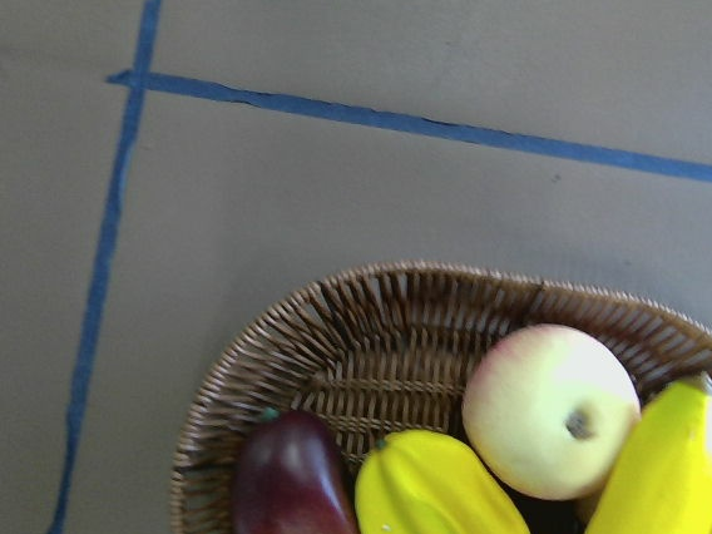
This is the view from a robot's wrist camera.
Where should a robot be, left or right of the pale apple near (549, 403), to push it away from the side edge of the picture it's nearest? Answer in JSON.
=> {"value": "right"}
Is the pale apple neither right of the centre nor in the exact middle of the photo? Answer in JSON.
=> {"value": "no"}
